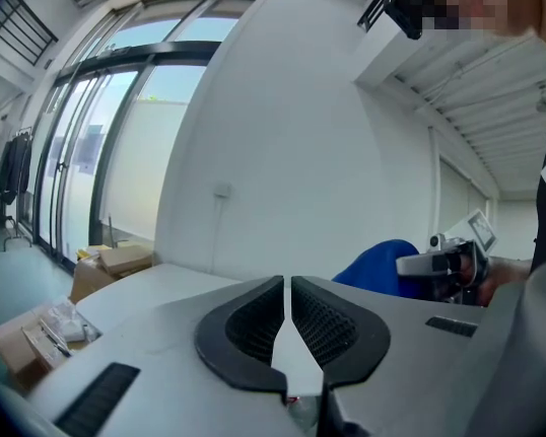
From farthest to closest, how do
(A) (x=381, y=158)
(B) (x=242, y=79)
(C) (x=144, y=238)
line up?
1. (C) (x=144, y=238)
2. (A) (x=381, y=158)
3. (B) (x=242, y=79)

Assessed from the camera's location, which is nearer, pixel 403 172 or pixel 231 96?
pixel 231 96

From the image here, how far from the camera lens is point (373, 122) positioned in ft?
3.138

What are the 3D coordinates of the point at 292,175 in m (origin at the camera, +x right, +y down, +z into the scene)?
(0.122, -0.265, 0.919)

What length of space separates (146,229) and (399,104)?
8.785 feet

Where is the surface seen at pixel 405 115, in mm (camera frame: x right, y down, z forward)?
(1306, -1004, 993)

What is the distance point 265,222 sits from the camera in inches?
36.25

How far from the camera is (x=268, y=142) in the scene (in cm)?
88.6

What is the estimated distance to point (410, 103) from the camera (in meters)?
0.903

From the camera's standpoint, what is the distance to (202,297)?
0.272 ft

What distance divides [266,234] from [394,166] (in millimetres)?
1168

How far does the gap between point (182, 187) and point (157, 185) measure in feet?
1.854

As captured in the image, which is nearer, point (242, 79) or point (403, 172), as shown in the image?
point (242, 79)

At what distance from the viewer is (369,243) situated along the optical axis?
101.5 centimetres

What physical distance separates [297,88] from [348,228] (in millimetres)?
1078

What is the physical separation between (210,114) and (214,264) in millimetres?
948

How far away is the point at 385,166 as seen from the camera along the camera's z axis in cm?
99.5

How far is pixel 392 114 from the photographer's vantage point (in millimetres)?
973

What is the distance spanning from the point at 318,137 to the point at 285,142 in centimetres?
23.4

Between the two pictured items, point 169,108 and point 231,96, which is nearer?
point 231,96

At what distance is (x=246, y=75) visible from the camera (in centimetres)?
82.3

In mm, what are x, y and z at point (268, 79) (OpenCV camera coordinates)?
(-51, -987, 842)

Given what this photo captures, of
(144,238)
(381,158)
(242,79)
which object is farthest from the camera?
(144,238)
